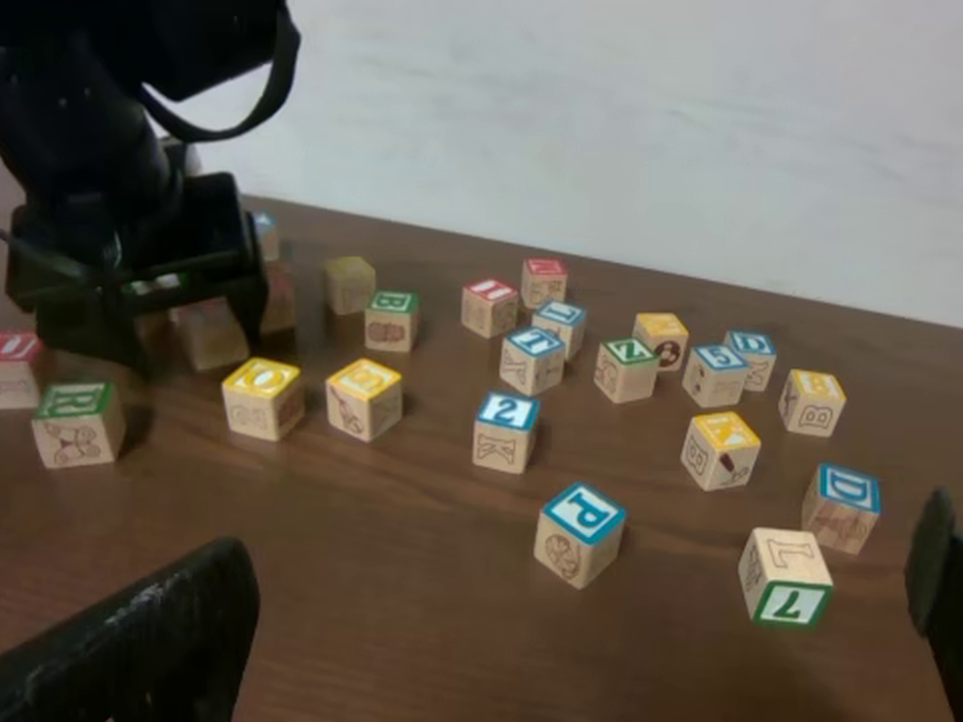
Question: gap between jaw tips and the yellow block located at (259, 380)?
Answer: Roughly 30.4 cm.

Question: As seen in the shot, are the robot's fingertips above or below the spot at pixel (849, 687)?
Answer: Above.

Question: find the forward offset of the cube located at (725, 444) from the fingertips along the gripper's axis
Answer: Roughly 23.7 cm.

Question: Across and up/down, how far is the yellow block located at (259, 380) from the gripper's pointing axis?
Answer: Left: 17.2 cm / down: 8.3 cm.

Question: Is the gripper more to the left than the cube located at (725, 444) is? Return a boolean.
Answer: True

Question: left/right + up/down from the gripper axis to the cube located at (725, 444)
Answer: Right: 8.0 cm / down: 12.1 cm.

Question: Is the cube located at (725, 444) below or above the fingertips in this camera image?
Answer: Above.

